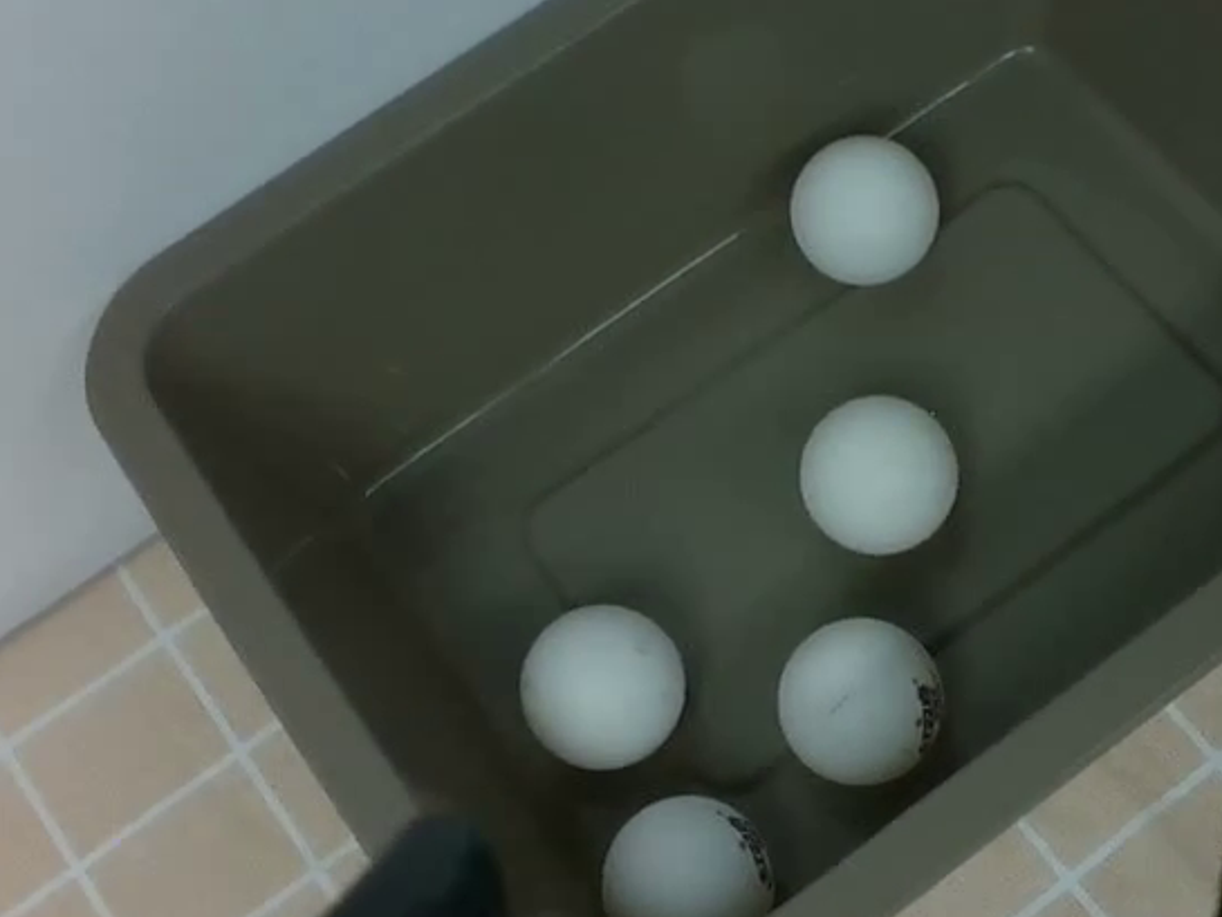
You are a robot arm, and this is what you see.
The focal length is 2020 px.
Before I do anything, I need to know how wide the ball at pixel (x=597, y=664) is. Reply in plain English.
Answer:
The ball at pixel (x=597, y=664) has a width of 39mm.
